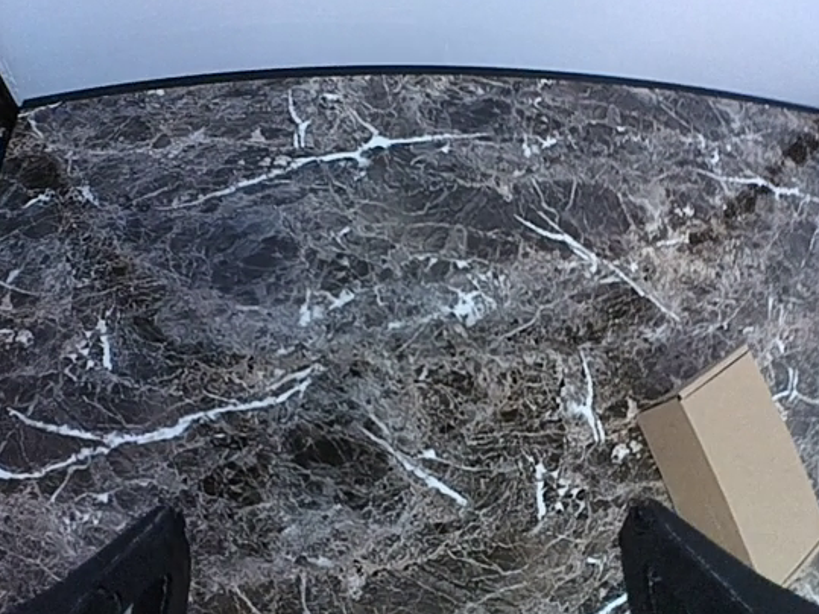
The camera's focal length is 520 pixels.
In the direction the fingers point, how far is the box at [719, 438] ahead of the jaws, in cm?
17 centimetres in the pointing direction.
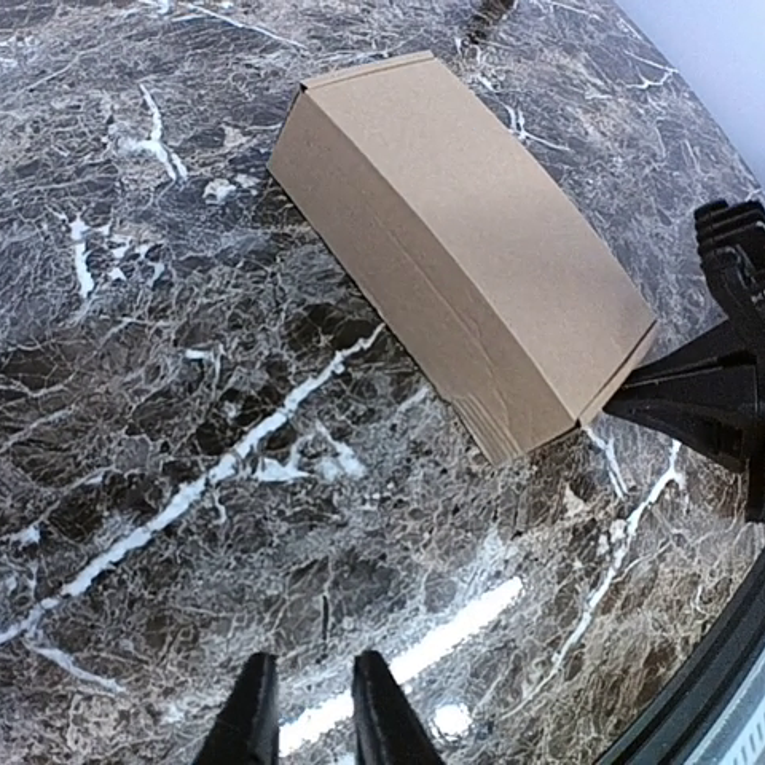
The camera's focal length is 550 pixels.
In the direction the fingers point, how far is the cardboard at [474, 255] ahead of the jaws, in cm?
14 centimetres in the pointing direction.
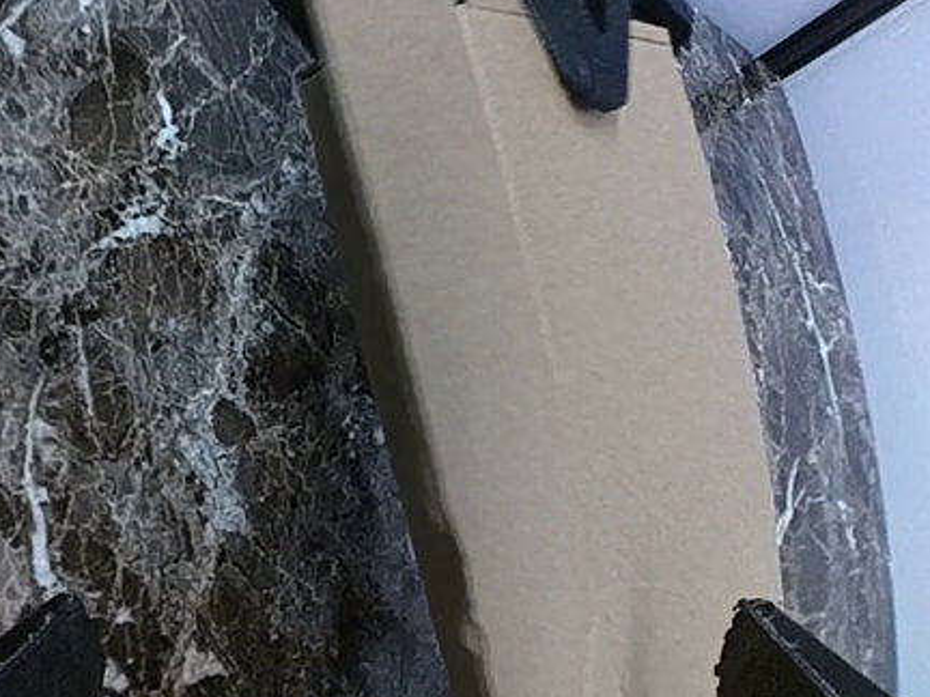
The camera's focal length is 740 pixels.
In the direction the fingers point, how far is the cardboard at [532, 254] ahead of the jaws, in cm?
5 centimetres in the pointing direction.
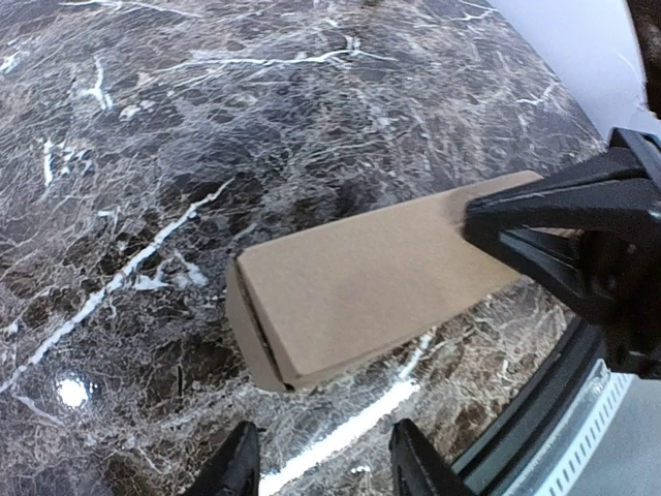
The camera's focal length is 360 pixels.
In the direction the fingers point, how far is the cardboard at [326, 297] ahead of the jaws, in cm?
4 centimetres in the pointing direction.
